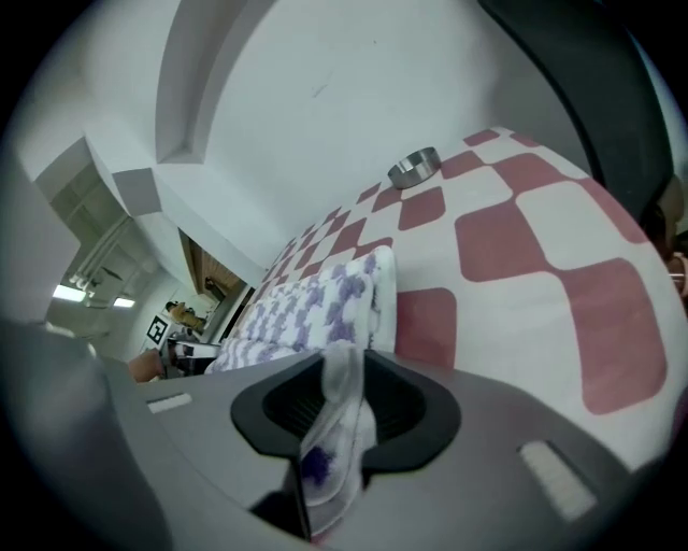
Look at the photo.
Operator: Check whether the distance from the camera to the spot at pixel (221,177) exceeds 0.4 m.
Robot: Yes.
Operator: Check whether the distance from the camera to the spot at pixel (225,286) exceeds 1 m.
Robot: Yes.
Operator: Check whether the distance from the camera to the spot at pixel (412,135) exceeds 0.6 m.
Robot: No.
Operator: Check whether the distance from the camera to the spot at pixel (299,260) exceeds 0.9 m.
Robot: No.
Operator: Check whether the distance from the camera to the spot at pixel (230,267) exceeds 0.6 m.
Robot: Yes.
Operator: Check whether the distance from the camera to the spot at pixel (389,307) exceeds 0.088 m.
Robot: Yes.
